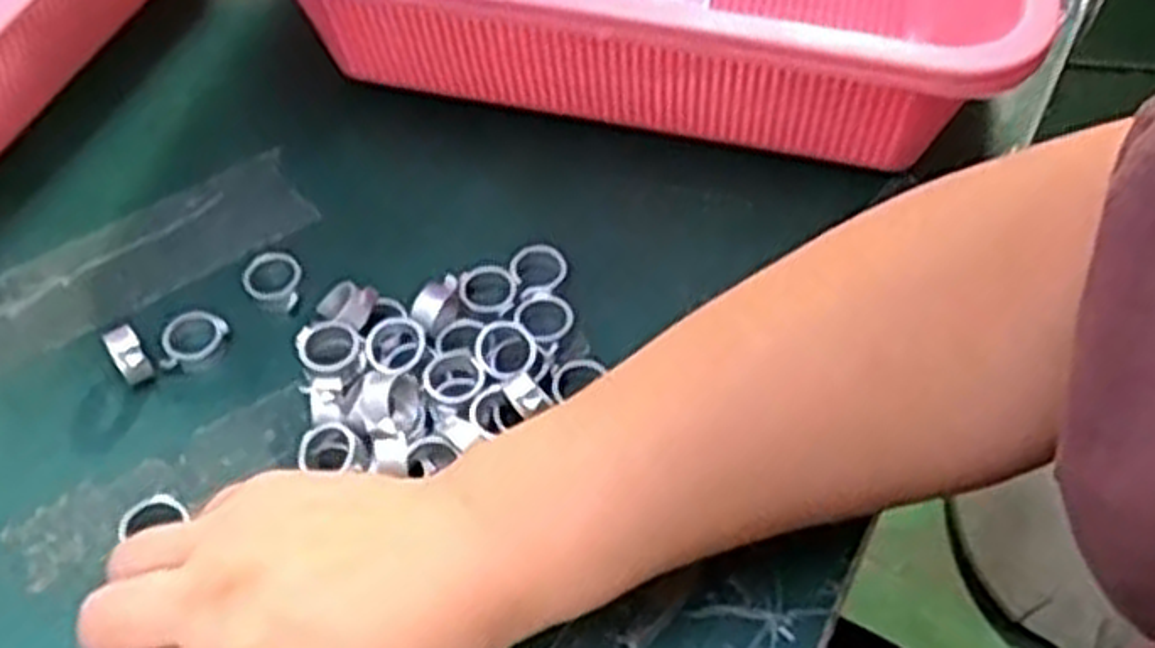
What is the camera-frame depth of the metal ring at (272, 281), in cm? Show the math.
Edge pixels: (241, 277), (302, 277)
Actual span across the line of sight ≈ 2.3 cm
Apparent span = 302 − 241 = 61 px
Focal length ≈ 1190 px
Depth = focal length × actual span ÷ apparent span = 1190 × 2.3 ÷ 61 = 44.9 cm
